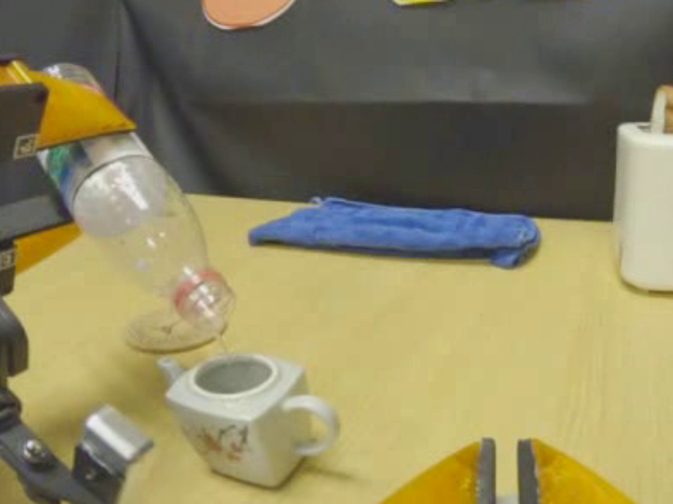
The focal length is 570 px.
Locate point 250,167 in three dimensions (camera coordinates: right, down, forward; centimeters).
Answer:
(-17.0, -17.5, 103.6)

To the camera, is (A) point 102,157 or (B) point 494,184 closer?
(A) point 102,157

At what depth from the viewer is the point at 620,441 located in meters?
0.267

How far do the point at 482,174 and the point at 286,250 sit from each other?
0.307 m

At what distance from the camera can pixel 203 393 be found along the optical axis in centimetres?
26.4

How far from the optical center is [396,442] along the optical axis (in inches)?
12.07

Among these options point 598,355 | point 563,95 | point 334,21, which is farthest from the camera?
point 334,21

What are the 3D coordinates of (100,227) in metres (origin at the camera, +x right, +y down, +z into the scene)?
(-0.128, -0.011, 0.273)

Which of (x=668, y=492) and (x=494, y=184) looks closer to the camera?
(x=668, y=492)

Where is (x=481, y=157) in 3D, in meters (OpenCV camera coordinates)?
(0.205, -0.154, 0.759)

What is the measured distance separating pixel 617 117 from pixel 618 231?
21.4 cm

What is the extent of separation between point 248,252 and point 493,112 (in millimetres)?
400

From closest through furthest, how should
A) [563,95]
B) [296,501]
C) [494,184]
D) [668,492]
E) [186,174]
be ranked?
[668,492], [296,501], [563,95], [494,184], [186,174]

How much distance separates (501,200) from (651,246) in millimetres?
334

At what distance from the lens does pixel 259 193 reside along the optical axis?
1043 mm

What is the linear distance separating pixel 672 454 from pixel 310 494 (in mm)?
197

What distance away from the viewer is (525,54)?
26.54 inches

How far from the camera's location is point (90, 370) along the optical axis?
42.0 centimetres

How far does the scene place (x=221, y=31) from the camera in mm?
1013

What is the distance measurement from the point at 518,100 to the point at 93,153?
0.595 m

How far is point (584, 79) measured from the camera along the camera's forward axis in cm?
63.0

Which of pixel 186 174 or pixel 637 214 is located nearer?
pixel 637 214

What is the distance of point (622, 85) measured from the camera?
0.600 meters
